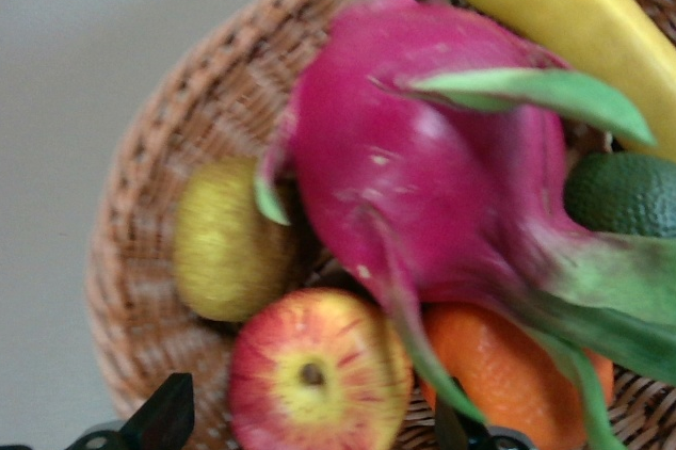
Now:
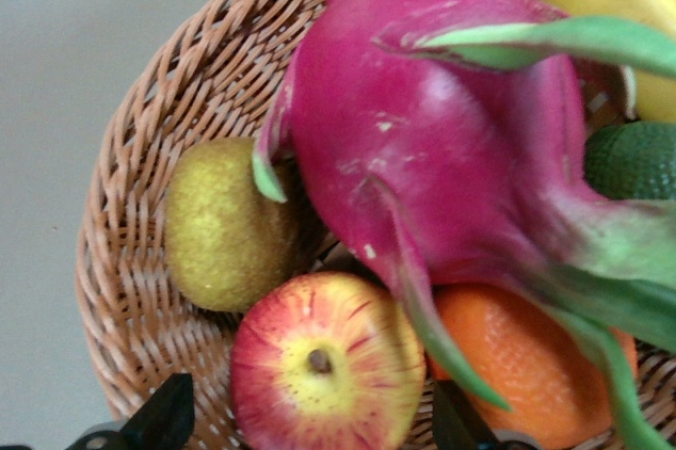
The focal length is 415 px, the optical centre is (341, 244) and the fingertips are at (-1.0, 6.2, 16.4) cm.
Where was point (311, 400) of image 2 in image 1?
[302, 410]
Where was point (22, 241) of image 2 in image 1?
[30, 246]
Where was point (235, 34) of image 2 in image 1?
[240, 58]
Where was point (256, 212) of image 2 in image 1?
[257, 230]
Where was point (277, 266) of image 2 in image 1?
[276, 279]
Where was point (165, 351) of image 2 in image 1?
[168, 357]
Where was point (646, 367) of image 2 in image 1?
[621, 382]
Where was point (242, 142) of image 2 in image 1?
[246, 163]
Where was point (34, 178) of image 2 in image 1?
[42, 186]
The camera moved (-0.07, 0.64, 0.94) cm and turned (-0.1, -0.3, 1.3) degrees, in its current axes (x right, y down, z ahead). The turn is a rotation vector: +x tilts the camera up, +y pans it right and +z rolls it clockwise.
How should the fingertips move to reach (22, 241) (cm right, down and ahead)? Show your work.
In image 1: (30, 246)
Lens distortion: small
Corrected for the turn = (30, 246) rotated by (0.1, 0.3, -1.3) degrees = (34, 252)
Disparity in x = 34 - 22 = 12 px
Pixels from centre = 34 - 341 = -307 px
Depth = (focal length · move right - pixels from centre · move ahead) / disparity = (415 · (-0.07) - (-307) · 0.94) / 12 = (-29.05 - (-288.58)) / 12 = 259.53 / 12 = 21.6 cm
Right of the camera ≈ -16.8 cm
Down from the camera ≈ -0.2 cm
Offset = (right, down, depth) - fingertips = (-16.8, -0.2, 21.6) - (-1.0, 6.2, 16.4) = (-15.8, -6.4, 5.2) cm
Between the fingers? no
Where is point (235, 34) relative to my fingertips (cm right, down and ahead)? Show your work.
In image 1: (240, 58)
Lens distortion: small
Corrected for the turn = (240, 58) rotated by (0.1, 0.3, -1.3) degrees = (238, 60)
Disparity in y = 60 - 34 = 26 px
Pixels from centre = 60 - 244 = -184 px
Depth = (focal length · move down - pixels from centre · move ahead) / disparity = (415 · 0.64 - (-184) · 0.94) / 26 = (265.6 - (-172.96)) / 26 = 438.56 / 26 = 16.9 cm
Right of the camera = (x - centre x) · depth / focal length = (235 - 341) · 16.9 / 415 = -4.3 cm
Down from the camera = (y - centre y) · depth / focal length = (34 - 244) · 16.9 / 415 = -8.6 cm
Offset = (right, down, depth) - fingertips = (-4.3, -8.6, 16.9) - (-1.0, 6.2, 16.4) = (-3.3, -14.8, 0.5) cm
Between the fingers? no
